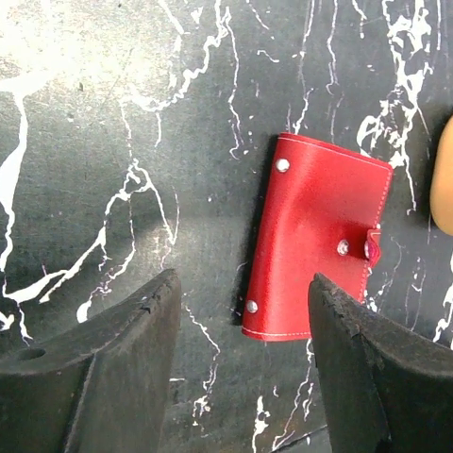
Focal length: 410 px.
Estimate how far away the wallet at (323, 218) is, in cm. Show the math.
Physical span ≈ 10.5 cm
Edge pixels: (301, 339), (337, 146)
Span in pixels = sqrt((337 - 301)^2 + (339 - 146)^2) = 196 px
Distance = focal length * physical span / span in pixels = 410 * 10.5 / 196 = 22.0 cm
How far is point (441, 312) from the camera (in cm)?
36.2
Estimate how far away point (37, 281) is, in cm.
15.4
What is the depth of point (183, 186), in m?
0.18
